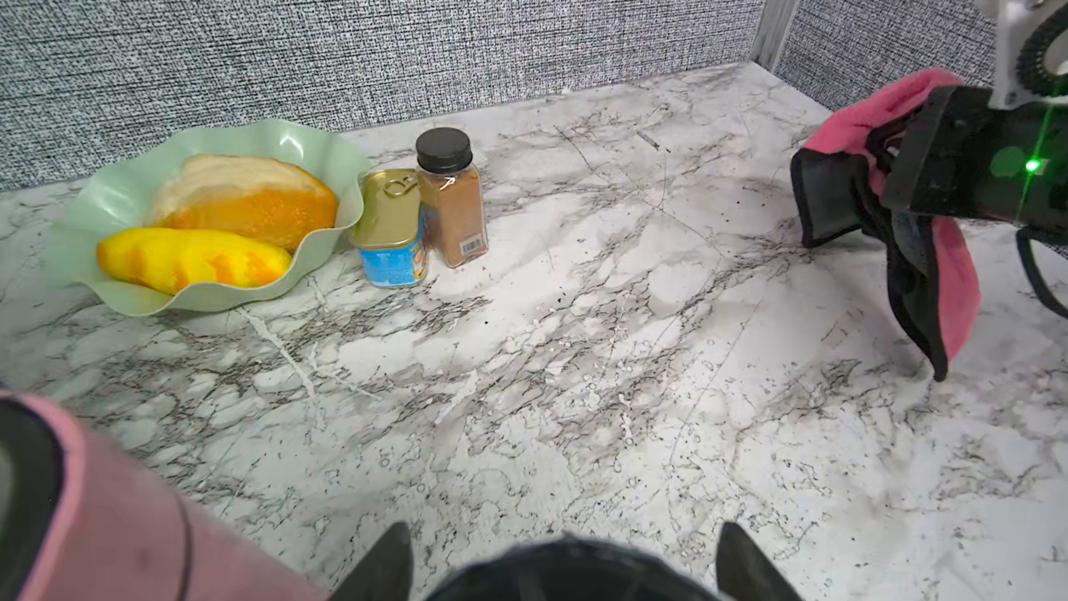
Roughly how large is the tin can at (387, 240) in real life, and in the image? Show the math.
Real size ≈ 10.7 cm
Opposite edges: (380, 170), (393, 287)
Size in pixels = sqrt((393 - 380)^2 + (287 - 170)^2) = 118 px
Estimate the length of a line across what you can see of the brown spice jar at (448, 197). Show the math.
Real size ≈ 4.8 cm
Opposite edges: (422, 201), (480, 193)
Size in pixels = sqrt((480 - 422)^2 + (201 - 193)^2) = 59 px
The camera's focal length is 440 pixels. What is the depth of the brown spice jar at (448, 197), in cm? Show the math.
Distance = focal length * real size / size in pixels = 440 * 4.8 / 59 = 35.8 cm
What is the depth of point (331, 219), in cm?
40.0
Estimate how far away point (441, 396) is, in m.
0.316
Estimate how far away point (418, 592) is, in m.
0.242
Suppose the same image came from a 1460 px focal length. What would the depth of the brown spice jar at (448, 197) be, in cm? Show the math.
Distance = focal length * real size / size in pixels = 1460 * 4.8 / 59 = 118.8 cm
